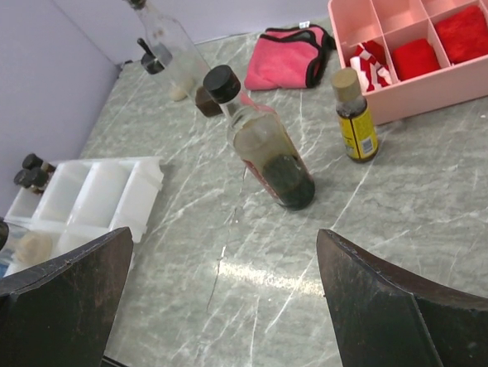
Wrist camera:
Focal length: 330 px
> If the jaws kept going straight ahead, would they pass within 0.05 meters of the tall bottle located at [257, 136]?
no
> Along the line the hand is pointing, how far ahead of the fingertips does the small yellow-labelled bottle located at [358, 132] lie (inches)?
9.8 inches
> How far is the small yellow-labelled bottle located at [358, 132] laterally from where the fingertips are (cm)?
right by 16.2 centimeters
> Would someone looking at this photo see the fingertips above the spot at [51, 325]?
yes
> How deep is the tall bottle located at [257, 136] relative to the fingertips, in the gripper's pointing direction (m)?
0.193 meters
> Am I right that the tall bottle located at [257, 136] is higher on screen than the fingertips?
yes
